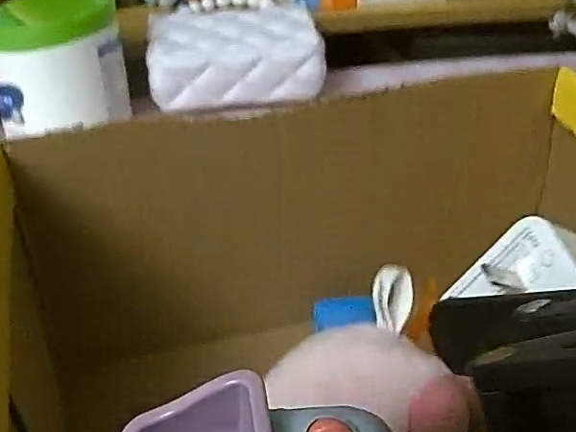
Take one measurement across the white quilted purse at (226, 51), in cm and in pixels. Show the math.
Real span ≈ 12.2 cm
Endpoints: (146, 60), (323, 42)
Span in the image = √((323 − 146)² + (60 − 42)²) = 178 px
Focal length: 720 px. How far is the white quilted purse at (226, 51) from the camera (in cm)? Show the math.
Depth = focal length × real span ÷ span in the image = 720 × 12.2 ÷ 178 = 49.3 cm
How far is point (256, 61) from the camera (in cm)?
47.4
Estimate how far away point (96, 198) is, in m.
0.265
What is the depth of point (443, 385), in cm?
20.1
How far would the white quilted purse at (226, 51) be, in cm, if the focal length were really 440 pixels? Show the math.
Depth = focal length × real span ÷ span in the image = 440 × 12.2 ÷ 178 = 30.2 cm
